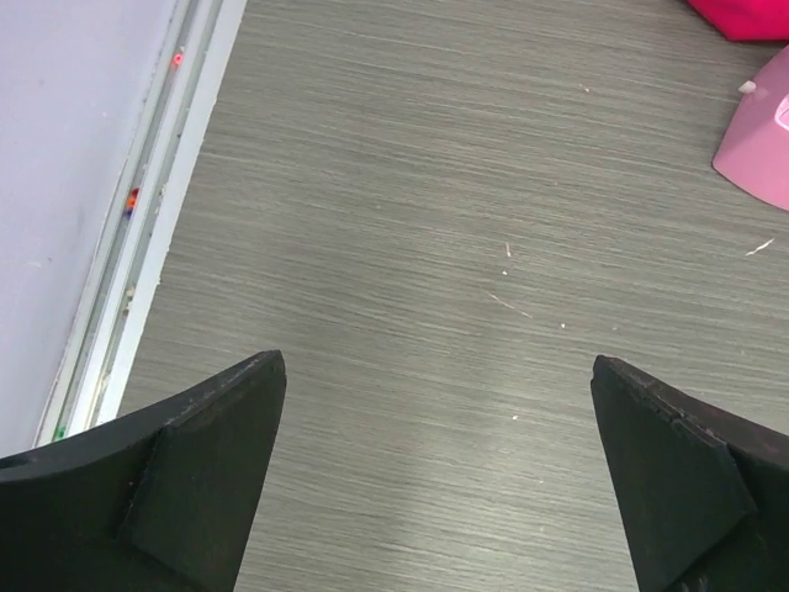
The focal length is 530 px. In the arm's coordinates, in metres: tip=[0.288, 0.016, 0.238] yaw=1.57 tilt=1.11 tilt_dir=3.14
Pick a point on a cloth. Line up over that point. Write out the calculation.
Cloth: pixel (756, 25)
Where the gripper would land: (437, 400)
Gap right in the image ≈ 0.242 m
Gap up in the image ≈ 0.276 m
Image right, in the arm's axes = (cos(yaw), sin(yaw)) = (cos(1.57), sin(1.57)) = (0.001, 1.000)
Image up, in the arm's axes = (-sin(yaw), cos(yaw)) = (-1.000, 0.001)
Move = gap right × image right + gap up × image up = 0.242 × (0.001, 1.000) + 0.276 × (-1.000, 0.001) = (-0.276, 0.242) m
New position = tip + move = (0.288, 0.016) + (-0.276, 0.242) = (0.012, 0.258) m
Length of the move = √((-0.276)² + 0.242²) = 0.367 m
Lined up before moving (within 0.02 m)? 0.367 ≥ 0.02, so no
